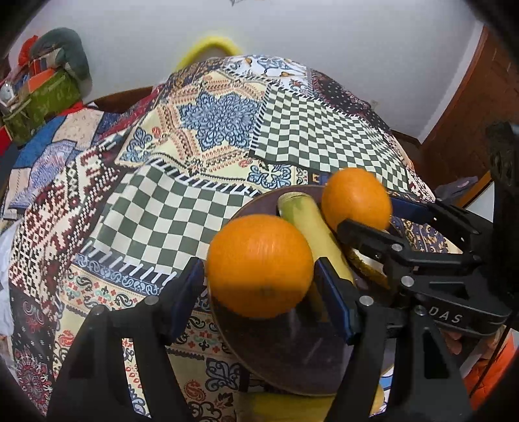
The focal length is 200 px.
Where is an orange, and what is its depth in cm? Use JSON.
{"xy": [260, 261], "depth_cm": 9.1}
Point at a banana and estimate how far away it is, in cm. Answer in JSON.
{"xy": [298, 208], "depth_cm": 16.8}
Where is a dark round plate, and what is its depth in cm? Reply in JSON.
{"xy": [300, 355], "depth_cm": 10.8}
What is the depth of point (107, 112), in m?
0.514
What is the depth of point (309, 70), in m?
0.402
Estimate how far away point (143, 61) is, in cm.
81.2
